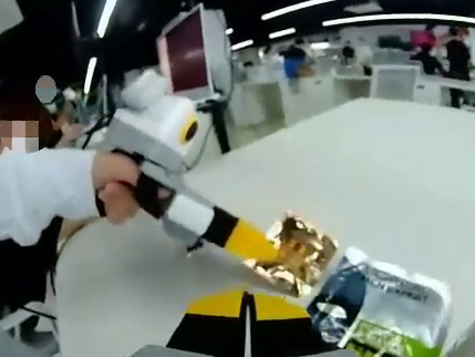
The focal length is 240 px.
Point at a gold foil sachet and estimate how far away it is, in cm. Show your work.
Location: (307, 250)
Edge pixels: (272, 283), (313, 226)
Apparent size = sqrt((313 - 272)^2 + (283 - 226)^2) = 70 px
Physical size: about 6.1 cm
Distance = focal length * physical size / apparent size = 240 * 6.1 / 70 = 20.9 cm
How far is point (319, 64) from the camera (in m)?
2.724
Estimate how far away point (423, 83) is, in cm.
147.8
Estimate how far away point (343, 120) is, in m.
0.627
